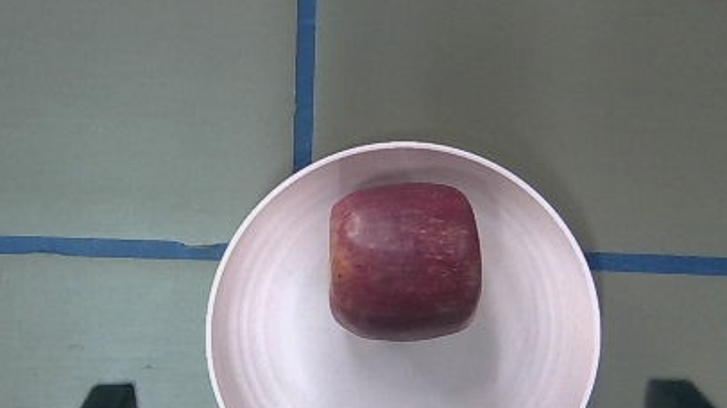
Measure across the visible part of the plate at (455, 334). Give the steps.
True span ≈ 19.6 cm
Edge pixels: (208, 334), (598, 334)
Span in the image = 598 − 208 = 390 px
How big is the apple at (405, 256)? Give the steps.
True span ≈ 7.1 cm
Edge pixels: (405, 183), (405, 340)
Span in the image = 340 − 183 = 157 px
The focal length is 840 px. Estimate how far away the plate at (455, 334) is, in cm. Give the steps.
Distance from the camera = focal length × true span / span in the image = 840 × 19.6 / 390 = 42.2 cm
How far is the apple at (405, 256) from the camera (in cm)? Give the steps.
Distance from the camera = focal length × true span / span in the image = 840 × 7.1 / 157 = 38.0 cm
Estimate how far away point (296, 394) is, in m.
0.442
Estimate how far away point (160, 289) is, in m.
0.445
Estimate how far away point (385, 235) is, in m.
0.364
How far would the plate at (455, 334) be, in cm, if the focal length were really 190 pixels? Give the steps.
Distance from the camera = focal length × true span / span in the image = 190 × 19.6 / 390 = 9.5 cm
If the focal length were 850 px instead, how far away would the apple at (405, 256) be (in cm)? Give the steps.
Distance from the camera = focal length × true span / span in the image = 850 × 7.1 / 157 = 38.4 cm
